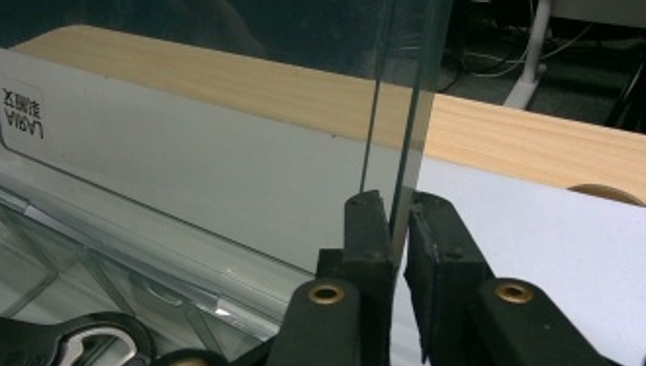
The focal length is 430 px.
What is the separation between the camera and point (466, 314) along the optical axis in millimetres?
72

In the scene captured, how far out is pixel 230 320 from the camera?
125mm

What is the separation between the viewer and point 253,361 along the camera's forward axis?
6.6 cm

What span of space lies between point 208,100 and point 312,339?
91 mm

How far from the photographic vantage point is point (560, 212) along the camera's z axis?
181mm

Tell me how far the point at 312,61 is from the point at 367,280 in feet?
0.179

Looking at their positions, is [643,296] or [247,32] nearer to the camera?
[247,32]

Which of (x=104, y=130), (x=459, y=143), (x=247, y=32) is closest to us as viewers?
(x=247, y=32)

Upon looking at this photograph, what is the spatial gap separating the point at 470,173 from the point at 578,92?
1.466 m

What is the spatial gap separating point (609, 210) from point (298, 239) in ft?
0.468

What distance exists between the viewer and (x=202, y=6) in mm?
123

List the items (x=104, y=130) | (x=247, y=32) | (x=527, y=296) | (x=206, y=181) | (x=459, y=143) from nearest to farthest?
(x=527, y=296) < (x=247, y=32) < (x=206, y=181) < (x=104, y=130) < (x=459, y=143)

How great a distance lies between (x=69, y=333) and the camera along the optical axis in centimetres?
15.6

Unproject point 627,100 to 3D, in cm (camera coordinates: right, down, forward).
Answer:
(61.0, -16.6, 80.9)

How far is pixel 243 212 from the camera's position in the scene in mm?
136

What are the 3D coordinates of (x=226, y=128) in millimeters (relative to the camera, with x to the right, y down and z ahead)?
(-28, -16, 129)

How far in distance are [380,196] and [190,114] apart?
0.071 metres

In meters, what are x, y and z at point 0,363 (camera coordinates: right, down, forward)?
(-0.107, 0.060, 0.148)

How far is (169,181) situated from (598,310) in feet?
0.527

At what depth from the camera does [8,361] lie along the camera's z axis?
14.8cm

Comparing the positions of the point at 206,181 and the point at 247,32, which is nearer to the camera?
the point at 247,32

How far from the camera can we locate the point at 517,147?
255 mm
